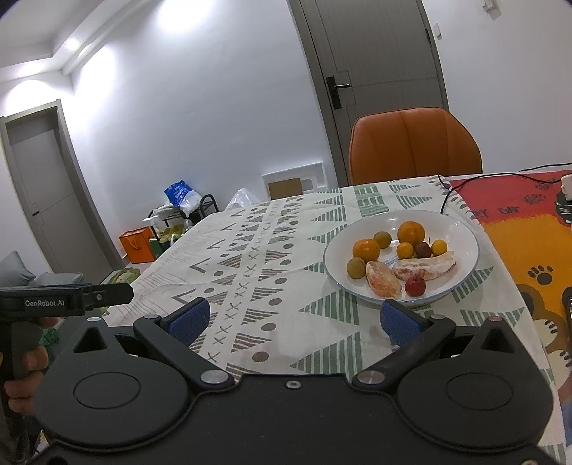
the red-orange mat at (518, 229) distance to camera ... 0.3 m
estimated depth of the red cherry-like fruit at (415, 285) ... 0.3 m
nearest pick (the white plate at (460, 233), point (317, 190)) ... the white plate at (460, 233)
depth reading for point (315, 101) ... 1.7 m
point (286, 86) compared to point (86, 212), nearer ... point (286, 86)
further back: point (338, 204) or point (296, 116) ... point (296, 116)
